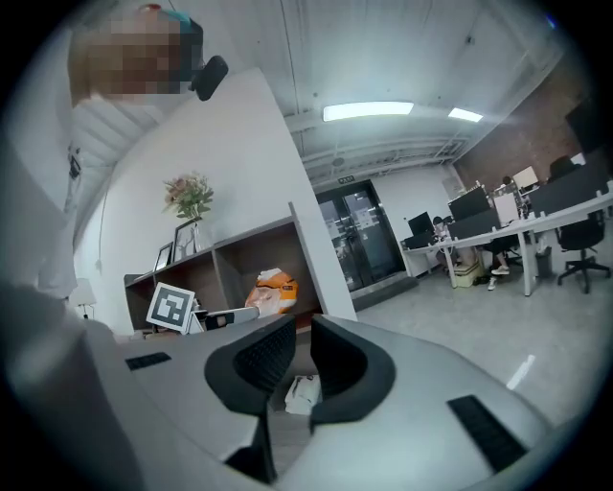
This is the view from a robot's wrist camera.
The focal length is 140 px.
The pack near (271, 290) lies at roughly 30 cm from the camera.
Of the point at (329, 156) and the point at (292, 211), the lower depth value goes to the point at (292, 211).
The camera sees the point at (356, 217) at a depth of 327 cm.
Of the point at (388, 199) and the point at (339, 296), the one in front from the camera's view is the point at (339, 296).
